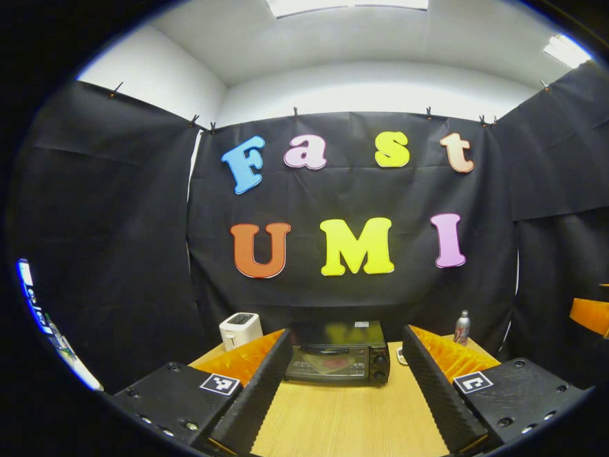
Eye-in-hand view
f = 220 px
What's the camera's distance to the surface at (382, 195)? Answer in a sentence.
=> Along the camera's viewing axis, the surface at (382, 195) is 957 mm out.
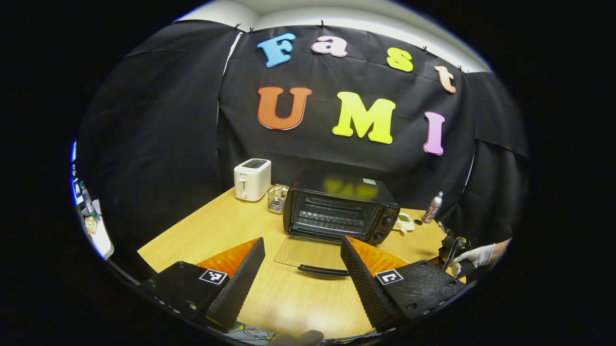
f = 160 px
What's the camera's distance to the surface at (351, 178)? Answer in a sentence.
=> Along the camera's viewing axis, the surface at (351, 178) is 525 mm out.
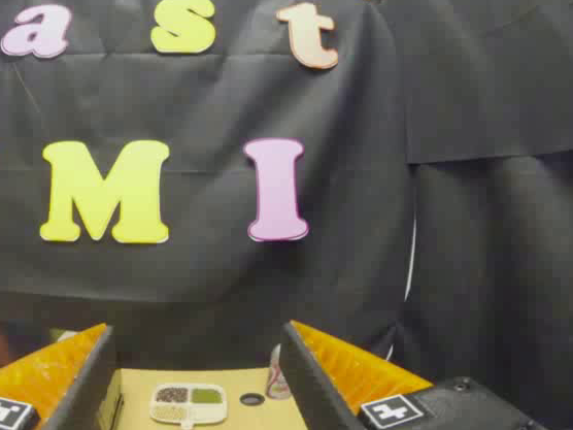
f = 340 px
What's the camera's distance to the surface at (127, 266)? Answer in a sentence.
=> Along the camera's viewing axis, the surface at (127, 266) is 741 mm out.
